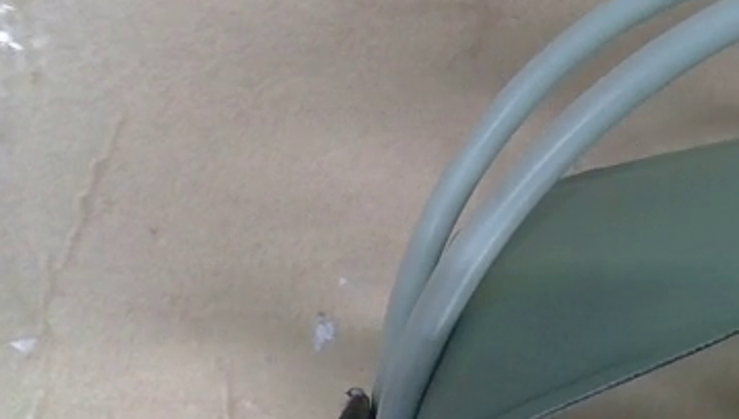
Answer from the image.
- From the camera, how far is the point at (628, 186), in cm? Round it. Format: JSON
- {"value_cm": 13}
- Checking: how far is the point at (81, 312) from my camera right now, in cm? Round it. Format: JSON
- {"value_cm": 20}
- For this image, is the point at (81, 221) less than 10 cm away from the camera? Format: JSON
- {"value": false}
- whats closer to the camera the point at (444, 364) or the point at (366, 308)
Format: JSON
- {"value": "point at (444, 364)"}
- Give me the range from the camera to the point at (122, 129). Report lengths in cm. Round it. Format: JSON
- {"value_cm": 19}
- Compute the depth of the point at (104, 166) in camera coordinates. Report lengths in cm. Round it. Format: JSON
- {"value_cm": 20}
- Tell me the distance between the point at (628, 186) and the point at (81, 312). Report lengths in cm. Round it. Format: JSON
- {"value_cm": 13}
